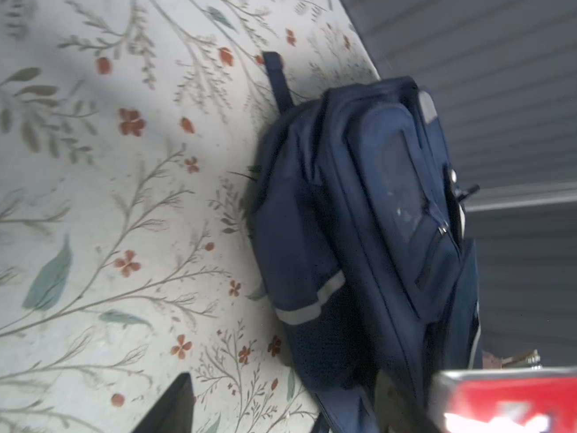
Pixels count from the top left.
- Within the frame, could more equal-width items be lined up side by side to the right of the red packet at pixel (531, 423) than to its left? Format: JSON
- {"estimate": "no"}
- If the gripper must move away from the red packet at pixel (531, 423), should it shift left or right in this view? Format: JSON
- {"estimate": "left"}
